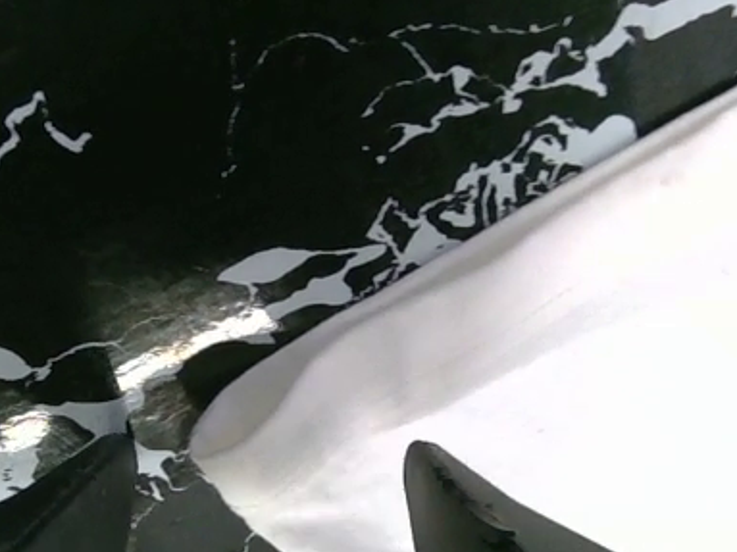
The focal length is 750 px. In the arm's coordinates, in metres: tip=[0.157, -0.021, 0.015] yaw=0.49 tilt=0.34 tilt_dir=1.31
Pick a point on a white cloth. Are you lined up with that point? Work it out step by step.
White cloth: pixel (653, 352)
Where the gripper would land: (259, 434)
Gap right in the image ≈ 0.092 m
Gap up in the image ≈ 0.007 m
Image right, in the arm's axes = (cos(yaw), sin(yaw)) = (cos(0.49), sin(0.49)) = (0.882, 0.471)
Image up, in the arm's axes = (-sin(yaw), cos(yaw)) = (-0.471, 0.882)
Move = gap right × image right + gap up × image up = 0.092 × (0.882, 0.471) + 0.007 × (-0.471, 0.882) = (0.078, 0.050) m
Goal = tip + move = (0.157, -0.021) + (0.078, 0.050) = (0.235, 0.029) m
Length of the move = √(0.078² + 0.050²) = 0.093 m
Lined up (within 0.02 m)? 0.093 ≥ 0.02, so no
